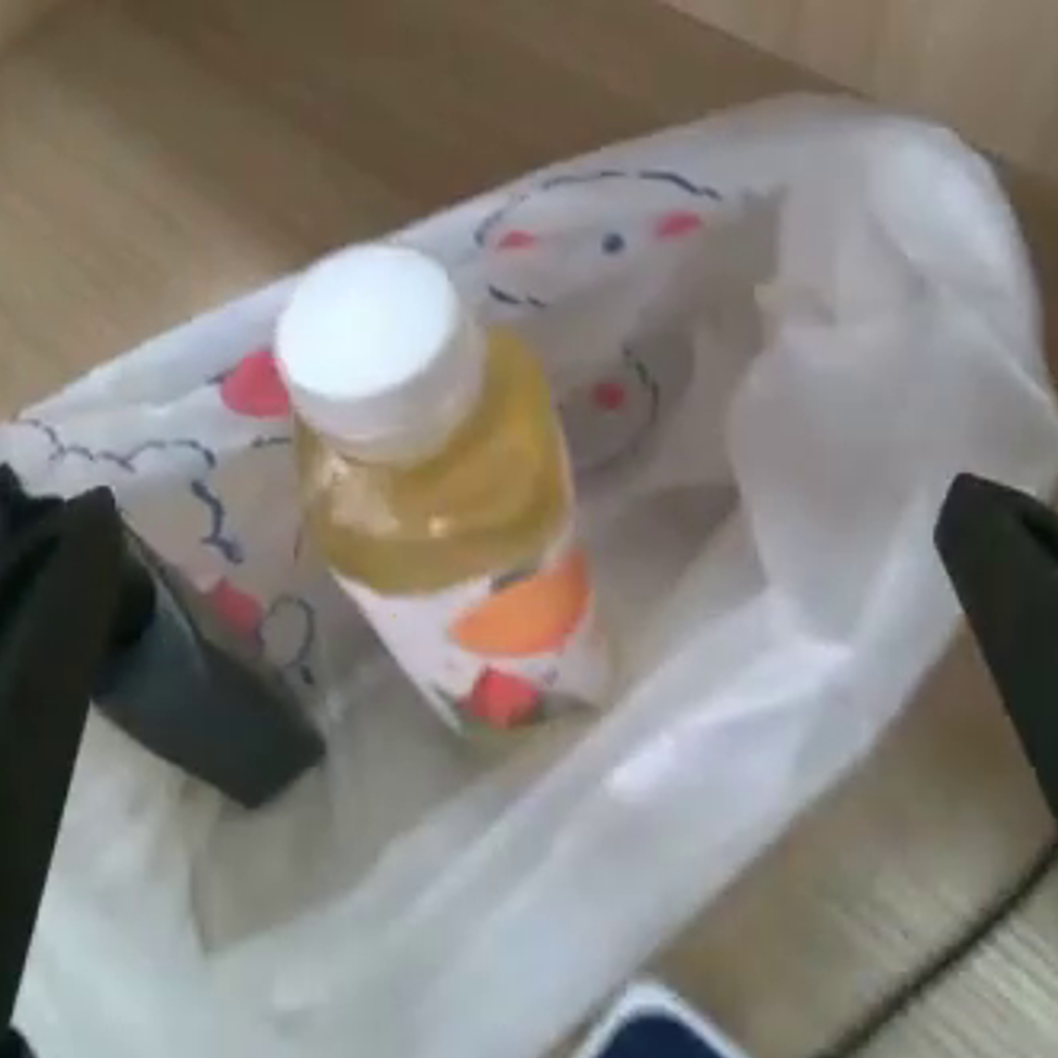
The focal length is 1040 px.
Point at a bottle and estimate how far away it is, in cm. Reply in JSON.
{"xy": [436, 490], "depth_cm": 20.6}
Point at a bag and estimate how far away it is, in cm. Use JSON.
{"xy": [330, 954], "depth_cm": 28.8}
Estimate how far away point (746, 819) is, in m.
0.238
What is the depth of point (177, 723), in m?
0.268
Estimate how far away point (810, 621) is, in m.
0.258
